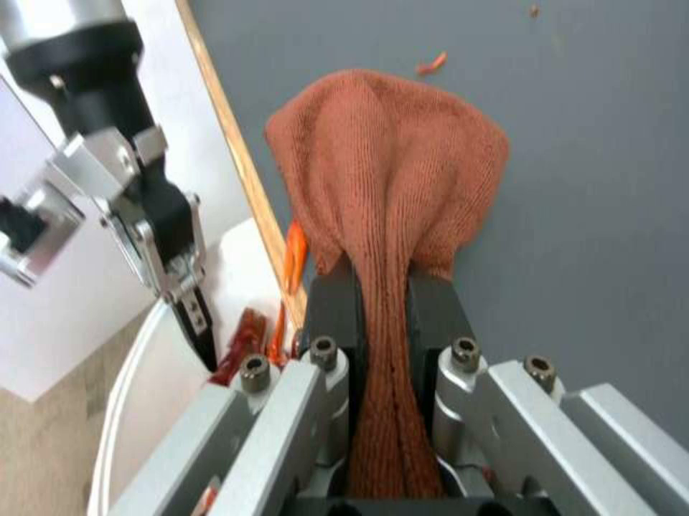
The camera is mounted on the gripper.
### What depth would a depth sensor at the camera report for pixel [395, 318] in meters? Use a full sentence.
Pixel [395, 318] appears at a camera distance of 0.11 metres.

### How far is pixel [245, 120] beyond pixel [564, 451] as seen from the camera in meters? Use a full sentence.
Relative to pixel [564, 451], pixel [245, 120] is further back by 0.17 metres.

### Give an estimate of the distance between pixel [302, 246] and pixel [564, 451]. Report lengths in meters. Tell me briefly.
Straight-line distance, pixel [302, 246] to pixel [564, 451]: 0.14 metres.

### Check if pixel [173, 88] is closer to camera than pixel [330, 184].
No.

### Estimate the distance between the camera and pixel [302, 246]. Report lengths in meters. Use a full sentence.
Seen from the camera, pixel [302, 246] lies at a depth of 0.18 metres.

### Are the camera and pixel [172, 94] more than 2 metres apart?
No.

